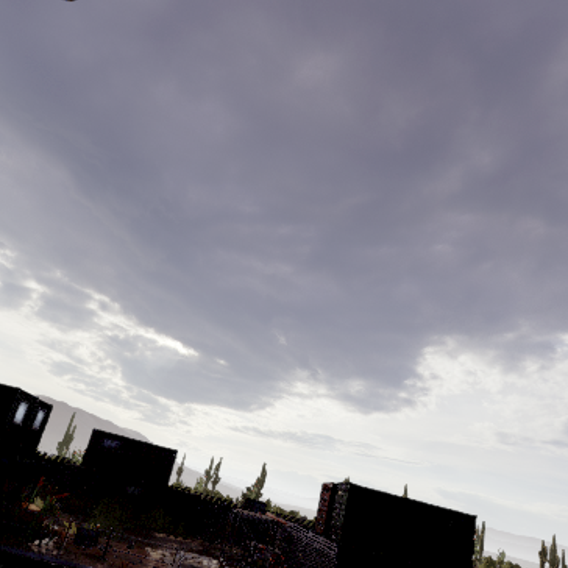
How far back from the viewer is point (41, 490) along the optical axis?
3132 cm

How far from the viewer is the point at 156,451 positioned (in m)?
33.9

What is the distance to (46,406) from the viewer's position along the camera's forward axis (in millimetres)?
21723

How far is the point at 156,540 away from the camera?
2741cm

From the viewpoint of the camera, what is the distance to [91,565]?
54.4 ft
